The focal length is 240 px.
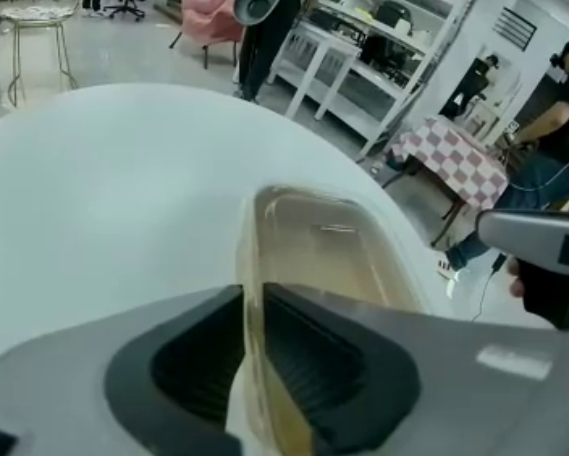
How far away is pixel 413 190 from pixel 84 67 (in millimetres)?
2830

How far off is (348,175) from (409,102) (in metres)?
2.316

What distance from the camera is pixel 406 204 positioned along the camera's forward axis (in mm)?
1824

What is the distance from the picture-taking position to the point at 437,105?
6.367ft

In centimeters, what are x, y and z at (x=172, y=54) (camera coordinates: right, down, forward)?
(-106.8, -165.1, 179.0)

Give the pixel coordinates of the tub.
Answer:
(328, 243)

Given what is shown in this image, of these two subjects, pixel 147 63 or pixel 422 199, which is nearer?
pixel 147 63

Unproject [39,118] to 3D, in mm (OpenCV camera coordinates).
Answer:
(-240, -94, 151)

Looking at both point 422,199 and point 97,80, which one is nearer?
point 97,80

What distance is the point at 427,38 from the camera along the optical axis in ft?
4.484

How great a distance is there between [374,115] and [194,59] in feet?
6.492

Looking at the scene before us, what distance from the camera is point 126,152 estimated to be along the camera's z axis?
19.1cm

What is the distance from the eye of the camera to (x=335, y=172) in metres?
0.331

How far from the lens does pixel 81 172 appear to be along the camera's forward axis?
0.523 ft

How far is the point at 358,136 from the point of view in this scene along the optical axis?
2.244 metres

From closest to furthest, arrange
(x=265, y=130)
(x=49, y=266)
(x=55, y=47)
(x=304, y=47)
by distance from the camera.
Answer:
(x=49, y=266)
(x=265, y=130)
(x=55, y=47)
(x=304, y=47)

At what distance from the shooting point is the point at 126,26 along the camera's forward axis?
71.56 inches

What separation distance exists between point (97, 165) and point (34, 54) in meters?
2.248
